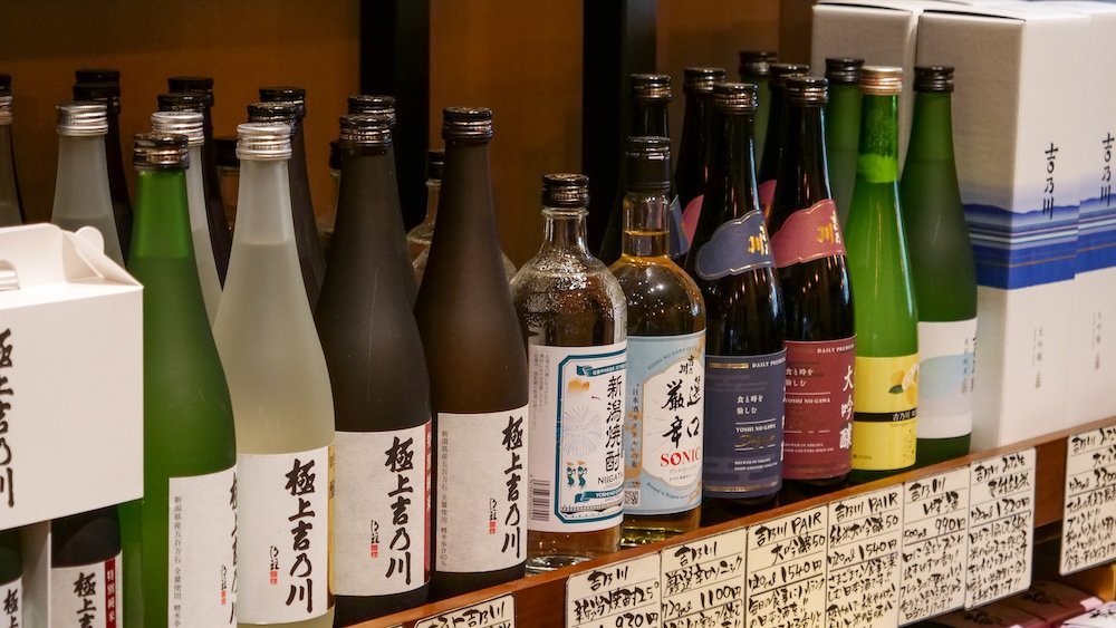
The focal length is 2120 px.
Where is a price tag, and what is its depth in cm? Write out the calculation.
Position in the image: (1000, 527)
Edges: (991, 600), (1008, 454)
Span in the image = sqrt((1008 - 991)^2 + (600 - 454)^2) = 147 px
Actual span: about 11.3 cm
Depth = focal length * actual span / span in the image = 2120 * 11.3 / 147 = 163.0 cm
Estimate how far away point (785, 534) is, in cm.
144.9
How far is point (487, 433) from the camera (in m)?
1.282
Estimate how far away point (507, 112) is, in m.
1.720
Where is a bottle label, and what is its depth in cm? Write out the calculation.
Position in the image: (577, 436)
Edges: (575, 530), (579, 347)
Span in the image = sqrt((579 - 575)^2 + (530 - 347)^2) = 183 px
Actual span: about 11.6 cm
Depth = focal length * actual span / span in the image = 2120 * 11.6 / 183 = 134.4 cm
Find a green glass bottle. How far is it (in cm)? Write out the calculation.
Position in the image: (882, 290)
Edges: (875, 66), (885, 474)
Span in the image = sqrt((885 - 875)^2 + (474 - 66)^2) = 408 px
Actual span: about 30.1 cm
Depth = focal length * actual span / span in the image = 2120 * 30.1 / 408 = 156.4 cm
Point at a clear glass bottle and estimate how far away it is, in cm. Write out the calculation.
Position in the image: (660, 358)
Edges: (650, 137), (666, 535)
Span in the image = sqrt((666 - 650)^2 + (535 - 137)^2) = 398 px
Actual span: about 26.0 cm
Depth = focal length * actual span / span in the image = 2120 * 26.0 / 398 = 138.5 cm
